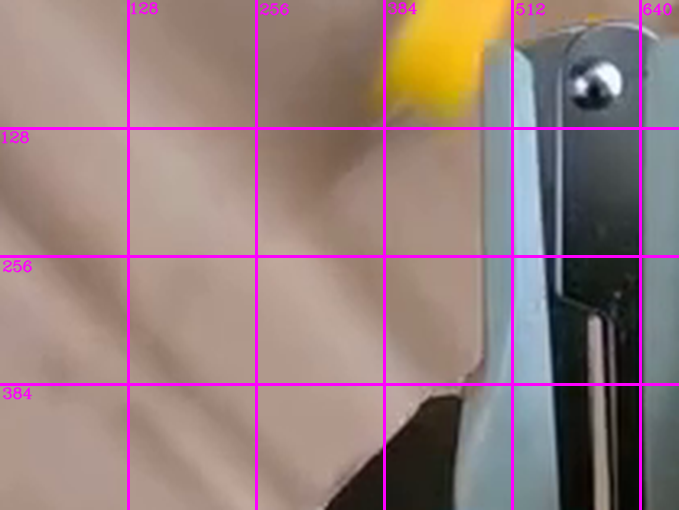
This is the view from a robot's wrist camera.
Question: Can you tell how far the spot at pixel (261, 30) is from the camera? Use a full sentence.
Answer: Along the camera's viewing axis, the spot at pixel (261, 30) is 222 mm out.

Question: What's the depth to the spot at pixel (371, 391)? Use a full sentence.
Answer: The spot at pixel (371, 391) has a depth from the camera of 234 mm.

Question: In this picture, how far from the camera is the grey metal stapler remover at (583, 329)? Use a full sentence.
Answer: The distance from the camera to the grey metal stapler remover at (583, 329) comes out to 92 mm.

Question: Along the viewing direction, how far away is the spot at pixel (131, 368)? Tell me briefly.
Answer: The depth of the spot at pixel (131, 368) is 242 mm.

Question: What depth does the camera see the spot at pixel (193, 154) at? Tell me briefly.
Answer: The spot at pixel (193, 154) sits 230 mm from the camera.

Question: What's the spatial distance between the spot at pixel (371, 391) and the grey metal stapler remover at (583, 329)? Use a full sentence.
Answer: A string stretched from the spot at pixel (371, 391) to the grey metal stapler remover at (583, 329) would measure 144 mm.

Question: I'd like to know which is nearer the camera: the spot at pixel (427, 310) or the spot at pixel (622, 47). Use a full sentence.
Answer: Of the spot at pixel (427, 310) and the spot at pixel (622, 47), the shallower in depth is the spot at pixel (622, 47).

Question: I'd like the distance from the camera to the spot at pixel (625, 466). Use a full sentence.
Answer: The camera sees the spot at pixel (625, 466) at a depth of 89 mm.

